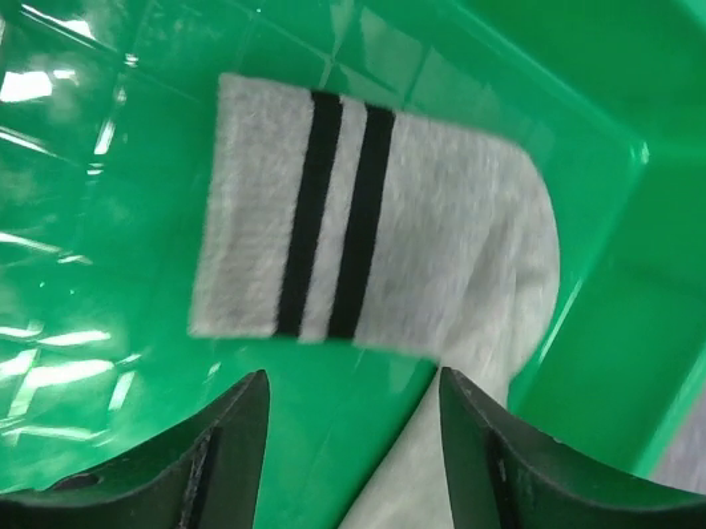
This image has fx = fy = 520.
(1) Where in the image can you see the green tray? If it isn't there, say unknown.
Solution: <670, 226>
(2) Where in the image do you see a grey sock, and how far from the camera (in cm)? If it isn't there, say unknown.
Solution: <378, 226>, 16.4 centimeters
